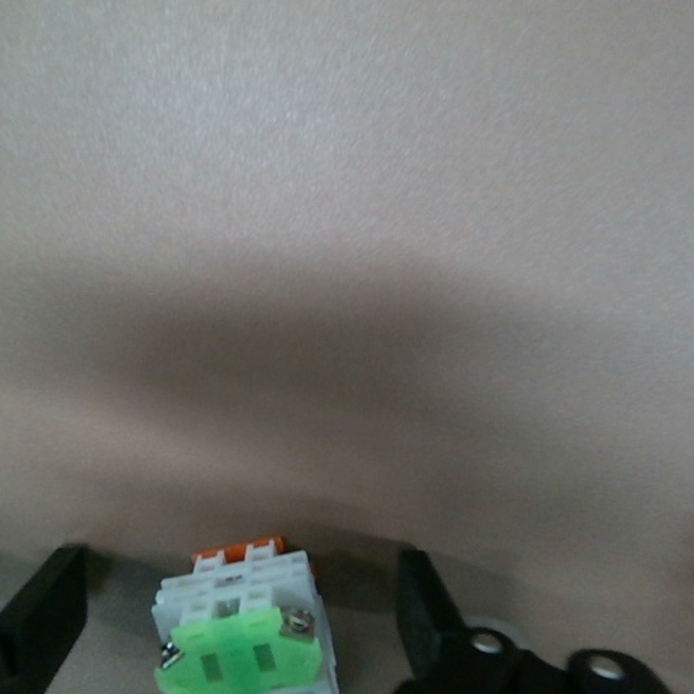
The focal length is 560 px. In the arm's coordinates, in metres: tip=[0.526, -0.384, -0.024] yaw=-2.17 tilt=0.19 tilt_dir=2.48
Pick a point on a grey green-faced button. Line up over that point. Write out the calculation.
Grey green-faced button: pixel (243, 649)
Spot straight below the gripper: (242, 565)
Gap right in the picture ≈ 0.003 m
Gap up in the picture ≈ 0.008 m (measured parallel to the ground, though from here the point appears below the landing spot)
Picture right, in the arm's axes = (cos(yaw), sin(yaw)) = (cos(-2.17), sin(-2.17)) = (-0.564, -0.826)
Picture up, in the arm's axes = (-sin(yaw), cos(yaw)) = (0.826, -0.564)
Move = gap right × picture right + gap up × picture up = 0.003 × (-0.564, -0.826) + 0.008 × (0.826, -0.564) = (0.005, -0.007) m
Target = tip + move = (0.526, -0.384) + (0.005, -0.007) = (0.531, -0.391) m
Length of the move = √(0.005² + (-0.007)²) = 0.009 m
Lined up before moving (within 0.02 m)? 0.009 < 0.02, so yes
